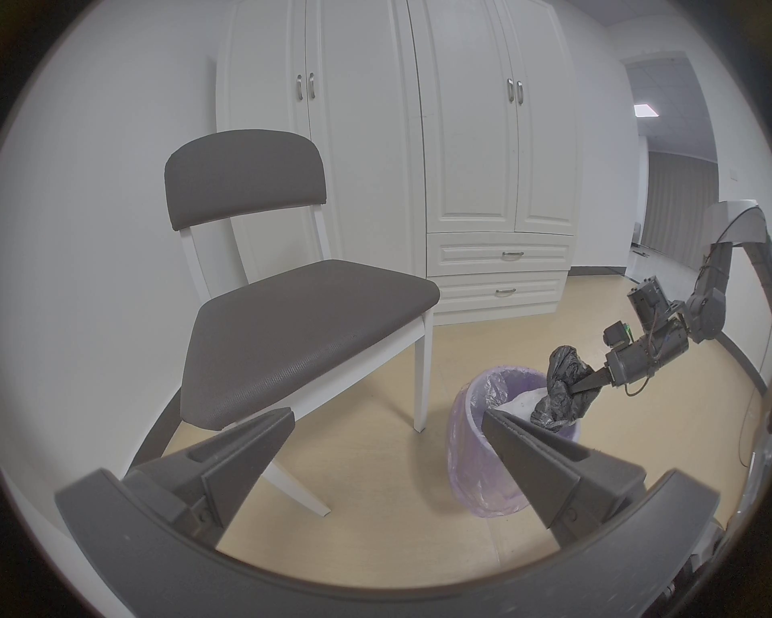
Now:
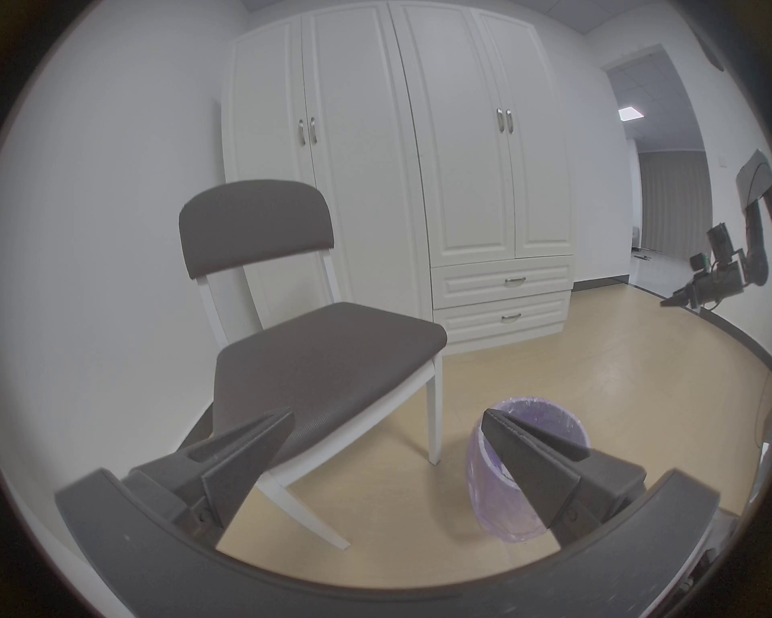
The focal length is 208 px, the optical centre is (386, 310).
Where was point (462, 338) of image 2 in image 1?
[454, 309]
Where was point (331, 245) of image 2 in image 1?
[323, 200]
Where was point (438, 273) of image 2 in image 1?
[434, 239]
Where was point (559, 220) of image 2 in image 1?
[563, 198]
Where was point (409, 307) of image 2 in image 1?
[402, 272]
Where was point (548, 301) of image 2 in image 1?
[543, 279]
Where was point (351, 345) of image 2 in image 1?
[337, 297]
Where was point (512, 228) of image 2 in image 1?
[513, 200]
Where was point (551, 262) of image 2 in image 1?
[550, 240]
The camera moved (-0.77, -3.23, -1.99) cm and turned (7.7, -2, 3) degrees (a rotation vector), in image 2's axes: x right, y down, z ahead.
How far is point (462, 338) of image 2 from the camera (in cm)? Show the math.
Same point in image 1: (454, 309)
Lens distortion: small
Without the rotation = (454, 309) rotated by (-7.7, 2, -3) degrees = (463, 333)
Shift in y = 333 - 338 = -5 px, too small to triangulate
Depth ~ 96.3 cm
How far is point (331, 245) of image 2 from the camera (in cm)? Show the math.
Same point in image 1: (323, 200)
Lens distortion: too large to triangulate
Depth ~ 57.7 cm
